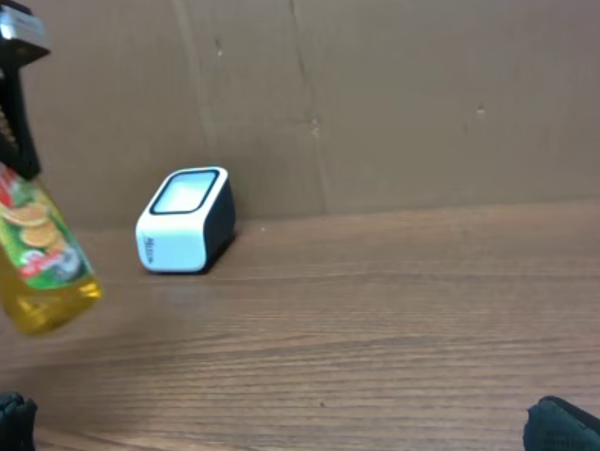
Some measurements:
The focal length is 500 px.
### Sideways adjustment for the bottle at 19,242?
left 0.160 meters

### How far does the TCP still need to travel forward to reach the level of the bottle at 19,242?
0.187 meters

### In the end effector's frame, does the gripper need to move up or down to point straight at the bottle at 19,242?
down

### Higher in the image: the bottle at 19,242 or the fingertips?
the bottle at 19,242

